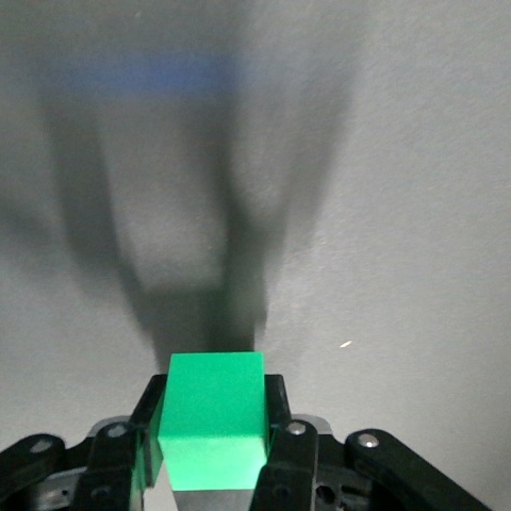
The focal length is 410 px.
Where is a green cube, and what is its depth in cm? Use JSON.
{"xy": [213, 433], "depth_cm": 12.7}
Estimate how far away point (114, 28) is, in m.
0.105
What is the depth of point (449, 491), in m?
0.091
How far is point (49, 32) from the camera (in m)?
0.105
